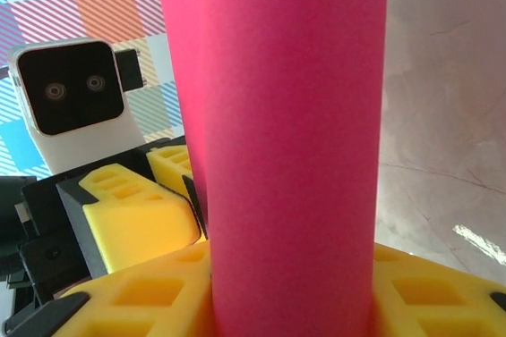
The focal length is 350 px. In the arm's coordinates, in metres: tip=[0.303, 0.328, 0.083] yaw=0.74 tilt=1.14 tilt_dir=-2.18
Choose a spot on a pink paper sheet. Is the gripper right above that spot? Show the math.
Pink paper sheet: at (285, 4)
Going straight down, the gripper lands at: (484, 170)
Error right in the image ≈ 0.002 m
Error up in the image ≈ 0.067 m
Image right, in the arm's axes = (cos(yaw), sin(yaw)) = (cos(0.74), sin(0.74)) = (0.738, 0.674)
Image up, in the arm's axes = (-sin(yaw), cos(yaw)) = (-0.674, 0.738)
Move = error right × image right + error up × image up = 0.002 × (0.738, 0.674) + 0.067 × (-0.674, 0.738) = (-0.044, 0.051) m
Goal = tip + move = (0.303, 0.328) + (-0.044, 0.051) = (0.259, 0.379) m
Distance to move = √((-0.044)² + 0.051²) = 0.067 m
Lined up (within 0.02 m)? 0.067 ≥ 0.02, so no
